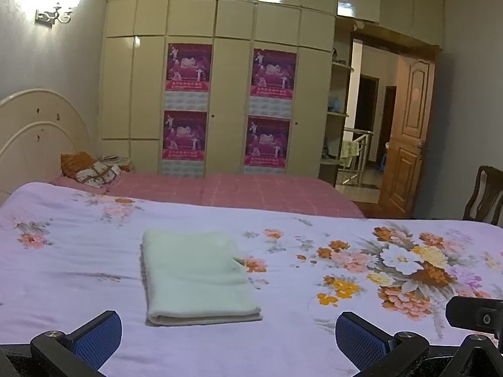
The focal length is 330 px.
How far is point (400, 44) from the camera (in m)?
2.765
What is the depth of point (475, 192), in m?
2.244
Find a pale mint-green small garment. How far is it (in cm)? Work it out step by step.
Location: (197, 274)
Edges: (146, 279), (246, 271)
Size in the image = sqrt((246 - 146)^2 + (279 - 271)^2) = 100 px
Actual size: about 18.6 cm
Distance from the camera = focal length * actual size / size in the image = 330 * 18.6 / 100 = 61.4 cm
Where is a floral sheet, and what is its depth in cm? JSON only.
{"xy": [55, 258], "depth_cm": 62.1}
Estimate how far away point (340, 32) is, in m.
2.624
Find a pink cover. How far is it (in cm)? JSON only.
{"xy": [279, 193], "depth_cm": 209.6}
